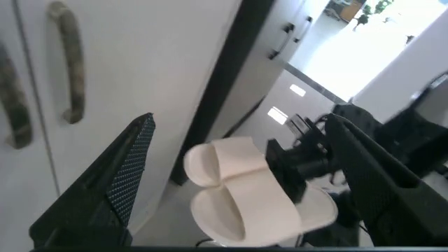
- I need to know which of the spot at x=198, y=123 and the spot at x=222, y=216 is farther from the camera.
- The spot at x=198, y=123.
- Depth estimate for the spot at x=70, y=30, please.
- Estimated at 152 mm.
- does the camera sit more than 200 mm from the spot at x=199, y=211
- yes
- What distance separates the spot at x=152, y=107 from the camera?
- The spot at x=152, y=107 sits about 342 mm away.
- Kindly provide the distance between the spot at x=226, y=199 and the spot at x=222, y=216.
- It's about 27 mm.
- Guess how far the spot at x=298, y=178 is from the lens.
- Roughly 363 mm.
